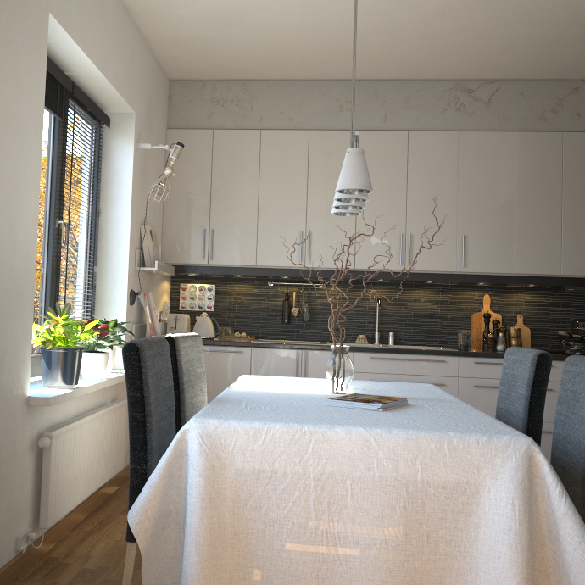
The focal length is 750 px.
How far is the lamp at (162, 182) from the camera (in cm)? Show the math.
Opposite edges: (160, 144), (160, 203)
Real size ~ 37.1 cm
Apparent size = 203 - 144 = 59 px
Depth = focal length * real size / apparent size = 750 * 37.1 / 59 = 471.6 cm
